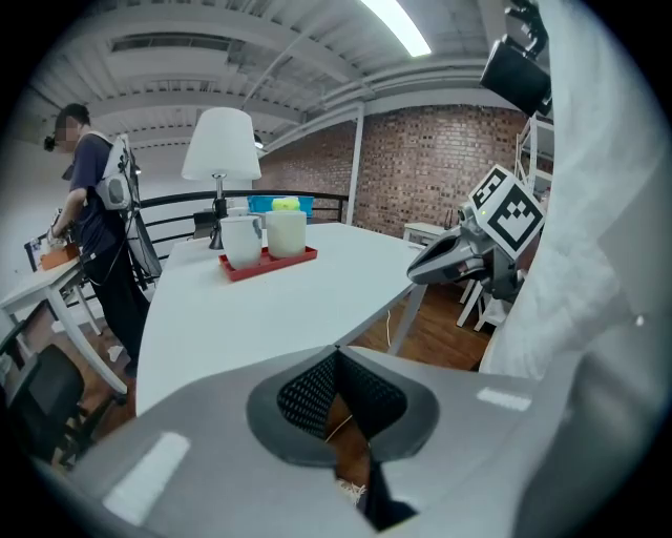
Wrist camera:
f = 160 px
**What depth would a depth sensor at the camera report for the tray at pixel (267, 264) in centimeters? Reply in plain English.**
Estimated at 27.9 centimeters.

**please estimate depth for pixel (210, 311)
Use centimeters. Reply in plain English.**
Pixel (210, 311) sits about 17.1 centimeters away.

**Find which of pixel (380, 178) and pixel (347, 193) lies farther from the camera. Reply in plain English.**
It would be pixel (347, 193).

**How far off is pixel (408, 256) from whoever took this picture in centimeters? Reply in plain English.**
45.0 centimeters from the camera.

